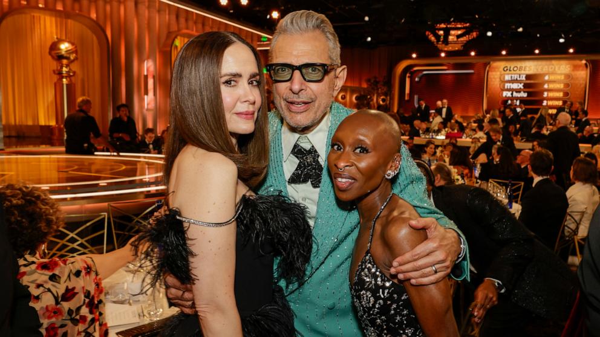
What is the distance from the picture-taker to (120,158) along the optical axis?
8383 millimetres

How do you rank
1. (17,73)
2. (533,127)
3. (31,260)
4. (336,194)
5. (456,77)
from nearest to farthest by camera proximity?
1. (336,194)
2. (31,260)
3. (533,127)
4. (17,73)
5. (456,77)

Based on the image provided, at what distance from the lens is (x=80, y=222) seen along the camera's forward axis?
452cm

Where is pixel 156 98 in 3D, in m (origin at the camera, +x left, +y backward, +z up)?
(4.00, -13.19, 1.96)

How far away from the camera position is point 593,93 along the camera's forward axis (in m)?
17.0

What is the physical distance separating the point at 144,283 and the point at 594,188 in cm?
497

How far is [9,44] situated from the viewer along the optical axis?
46.8 feet

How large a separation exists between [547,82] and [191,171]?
1883 centimetres

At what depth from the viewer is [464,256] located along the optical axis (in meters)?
1.51

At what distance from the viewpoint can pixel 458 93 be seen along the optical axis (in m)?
18.9

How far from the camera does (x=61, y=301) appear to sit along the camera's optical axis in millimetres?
1958

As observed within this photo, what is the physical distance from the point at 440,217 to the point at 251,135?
0.72 metres

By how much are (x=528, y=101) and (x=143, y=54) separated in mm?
13666

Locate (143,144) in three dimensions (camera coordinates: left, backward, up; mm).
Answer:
(3530, -10688, 539)

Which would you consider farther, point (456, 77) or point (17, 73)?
point (456, 77)

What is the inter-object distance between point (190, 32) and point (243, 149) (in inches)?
498

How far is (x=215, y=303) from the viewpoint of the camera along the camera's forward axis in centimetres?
129

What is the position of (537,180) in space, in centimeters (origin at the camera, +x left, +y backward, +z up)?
(-244, -486, -12)

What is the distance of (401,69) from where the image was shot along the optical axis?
19.2m

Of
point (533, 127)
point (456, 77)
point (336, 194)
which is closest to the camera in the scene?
point (336, 194)

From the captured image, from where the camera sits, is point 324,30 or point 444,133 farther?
point 444,133

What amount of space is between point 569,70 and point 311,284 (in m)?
18.6

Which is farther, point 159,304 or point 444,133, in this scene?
point 444,133
